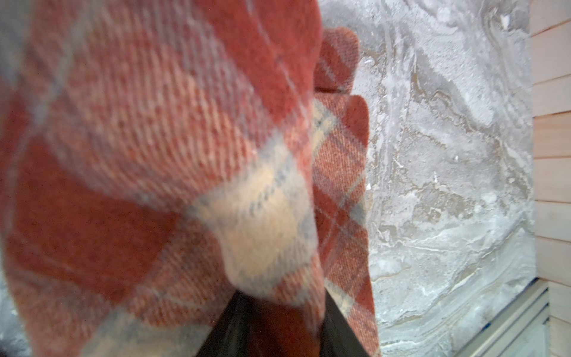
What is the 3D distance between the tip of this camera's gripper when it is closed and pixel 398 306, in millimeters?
197

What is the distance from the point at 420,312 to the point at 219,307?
256 millimetres

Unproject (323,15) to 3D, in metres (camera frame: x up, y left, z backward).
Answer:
(0.126, -0.034, -0.161)

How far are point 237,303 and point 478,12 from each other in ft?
1.237

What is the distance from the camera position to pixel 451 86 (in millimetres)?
227

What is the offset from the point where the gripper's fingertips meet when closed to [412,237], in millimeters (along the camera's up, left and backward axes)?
(-7, -146, -125)

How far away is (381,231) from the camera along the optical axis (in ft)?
0.662

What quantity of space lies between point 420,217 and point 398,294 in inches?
3.25

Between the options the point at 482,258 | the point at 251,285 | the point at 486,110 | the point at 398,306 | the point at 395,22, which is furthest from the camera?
the point at 482,258

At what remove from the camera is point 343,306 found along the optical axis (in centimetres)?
15.7

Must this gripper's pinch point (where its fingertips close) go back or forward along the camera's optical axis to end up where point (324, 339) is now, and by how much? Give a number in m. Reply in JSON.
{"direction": "back", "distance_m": 0.026}

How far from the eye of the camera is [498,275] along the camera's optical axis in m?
0.299

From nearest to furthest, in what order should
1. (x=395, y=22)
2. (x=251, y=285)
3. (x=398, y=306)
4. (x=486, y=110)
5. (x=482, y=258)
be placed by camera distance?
(x=251, y=285) < (x=395, y=22) < (x=398, y=306) < (x=486, y=110) < (x=482, y=258)

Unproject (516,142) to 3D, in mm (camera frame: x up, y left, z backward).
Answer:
(54, -345, -291)

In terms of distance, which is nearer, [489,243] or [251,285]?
[251,285]

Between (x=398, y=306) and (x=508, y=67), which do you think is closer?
(x=398, y=306)

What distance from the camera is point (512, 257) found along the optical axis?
12.26 inches

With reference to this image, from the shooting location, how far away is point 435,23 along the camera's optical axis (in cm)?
21.0

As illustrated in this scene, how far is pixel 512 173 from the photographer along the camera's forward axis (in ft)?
0.960

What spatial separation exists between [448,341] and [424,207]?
182 millimetres

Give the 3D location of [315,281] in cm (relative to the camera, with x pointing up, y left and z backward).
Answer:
(-3.7, -1.4, -8.0)

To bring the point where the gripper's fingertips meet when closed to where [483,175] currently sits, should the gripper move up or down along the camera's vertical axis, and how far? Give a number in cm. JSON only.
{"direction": "up", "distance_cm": 5.8}

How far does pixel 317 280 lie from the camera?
0.266 ft

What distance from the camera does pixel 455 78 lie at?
0.750 feet

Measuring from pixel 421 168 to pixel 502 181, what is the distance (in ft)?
0.574

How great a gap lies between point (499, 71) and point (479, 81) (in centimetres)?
4.8

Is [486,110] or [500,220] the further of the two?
[500,220]
